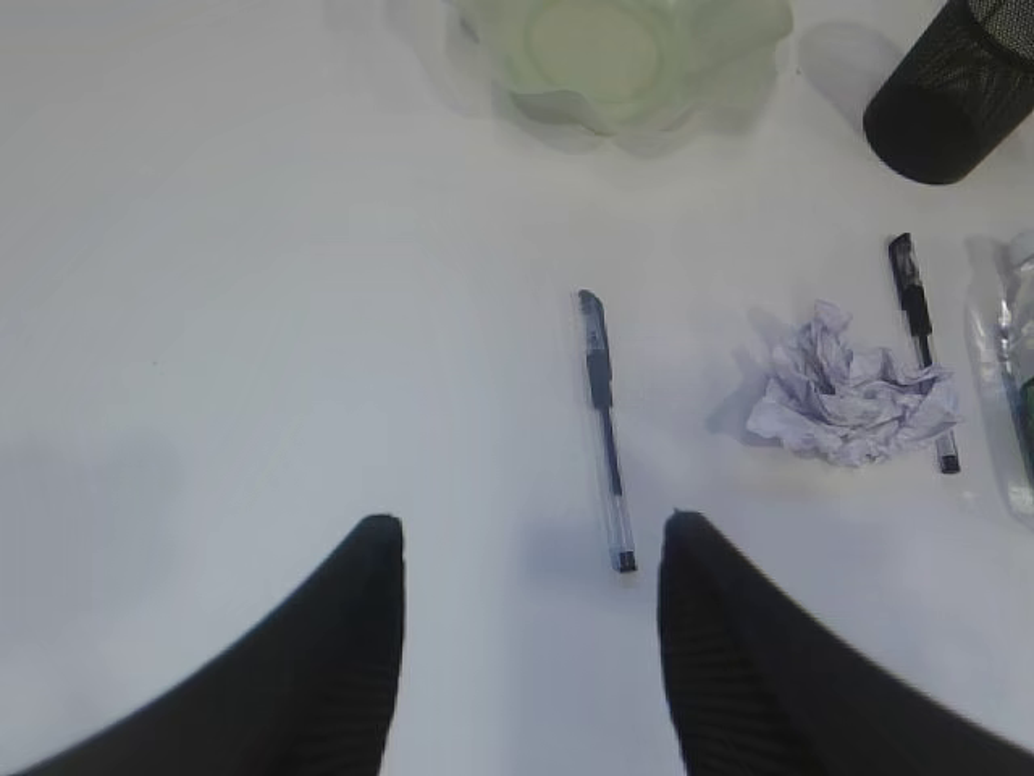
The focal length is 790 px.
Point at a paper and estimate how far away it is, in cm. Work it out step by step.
Position in the image: (852, 408)
Edges: (773, 357), (927, 446)
Size in the image = sqrt((927 - 773)^2 + (446 - 357)^2) = 178 px
True size: about 9.4 cm
Distance from the camera = focal length * true size / size in the image = 790 * 9.4 / 178 = 41.7 cm
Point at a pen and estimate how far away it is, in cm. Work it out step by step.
Position in the image: (598, 346)
Edges: (590, 294), (624, 573)
Size in the image = sqrt((624 - 590)^2 + (573 - 294)^2) = 281 px
True size: about 14.9 cm
Distance from the camera = focal length * true size / size in the image = 790 * 14.9 / 281 = 41.9 cm
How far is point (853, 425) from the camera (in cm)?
41.1
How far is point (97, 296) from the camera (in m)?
0.398
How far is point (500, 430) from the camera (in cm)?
40.1
